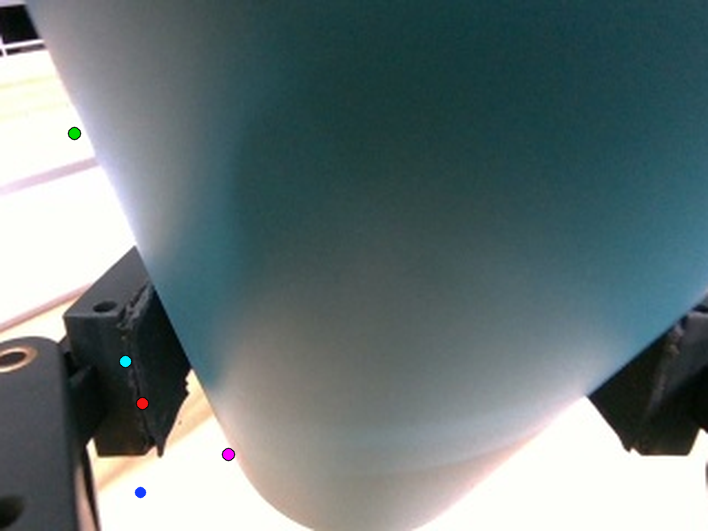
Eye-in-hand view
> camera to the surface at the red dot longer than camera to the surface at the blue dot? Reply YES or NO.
NO
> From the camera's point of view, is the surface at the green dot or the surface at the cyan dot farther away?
the surface at the green dot
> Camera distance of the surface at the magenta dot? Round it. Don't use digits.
eighteen centimetres
